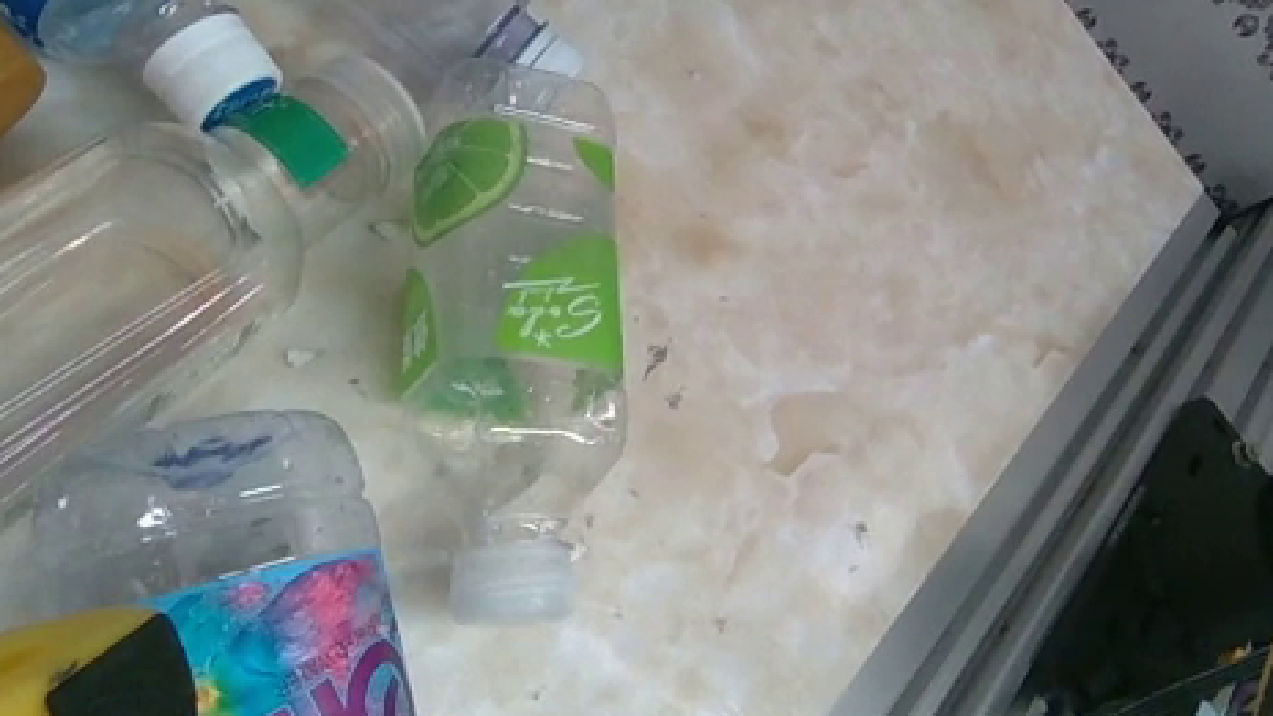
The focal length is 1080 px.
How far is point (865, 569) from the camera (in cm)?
39.1
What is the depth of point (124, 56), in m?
0.29
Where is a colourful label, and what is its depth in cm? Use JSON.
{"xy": [289, 640], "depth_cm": 21.7}
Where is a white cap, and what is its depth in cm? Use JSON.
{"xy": [212, 69], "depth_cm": 28.7}
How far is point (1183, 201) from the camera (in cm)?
61.0
